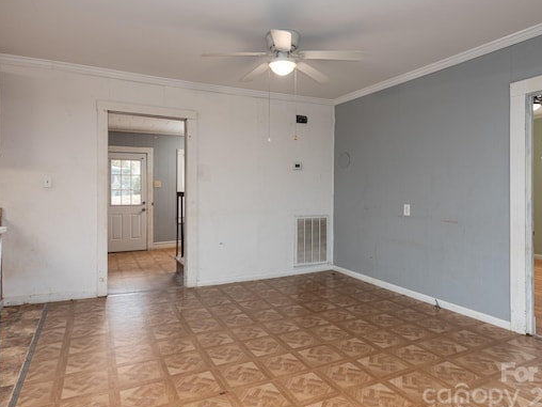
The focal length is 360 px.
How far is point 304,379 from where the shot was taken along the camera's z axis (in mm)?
2405

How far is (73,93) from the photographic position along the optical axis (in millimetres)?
4034

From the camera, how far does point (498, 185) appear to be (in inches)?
132

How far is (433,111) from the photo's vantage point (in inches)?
156

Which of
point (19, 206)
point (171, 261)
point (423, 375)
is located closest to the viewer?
point (423, 375)

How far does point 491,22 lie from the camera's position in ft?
9.61

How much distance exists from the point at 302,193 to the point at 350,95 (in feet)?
5.21

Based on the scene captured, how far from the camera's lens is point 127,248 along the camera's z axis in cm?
757

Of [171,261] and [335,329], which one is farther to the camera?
[171,261]

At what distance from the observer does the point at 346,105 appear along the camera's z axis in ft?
17.4

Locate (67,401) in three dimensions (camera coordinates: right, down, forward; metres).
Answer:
(-1.22, 1.19, 2.17)

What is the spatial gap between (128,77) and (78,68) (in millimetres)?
531

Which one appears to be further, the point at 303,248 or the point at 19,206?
the point at 303,248

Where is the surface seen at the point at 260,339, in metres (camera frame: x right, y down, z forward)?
(-0.09, 1.15, 3.05)

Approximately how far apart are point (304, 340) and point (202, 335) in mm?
886

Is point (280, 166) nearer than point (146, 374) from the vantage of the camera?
No

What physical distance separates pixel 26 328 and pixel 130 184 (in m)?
4.72

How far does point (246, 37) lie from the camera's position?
324 centimetres

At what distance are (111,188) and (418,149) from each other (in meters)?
6.01

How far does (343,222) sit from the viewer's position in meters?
5.42

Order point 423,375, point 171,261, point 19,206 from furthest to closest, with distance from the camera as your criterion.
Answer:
point 171,261 → point 19,206 → point 423,375

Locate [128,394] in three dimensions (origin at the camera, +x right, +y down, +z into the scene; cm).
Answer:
(-88, 119, 224)

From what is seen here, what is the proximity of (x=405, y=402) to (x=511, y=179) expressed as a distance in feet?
7.36
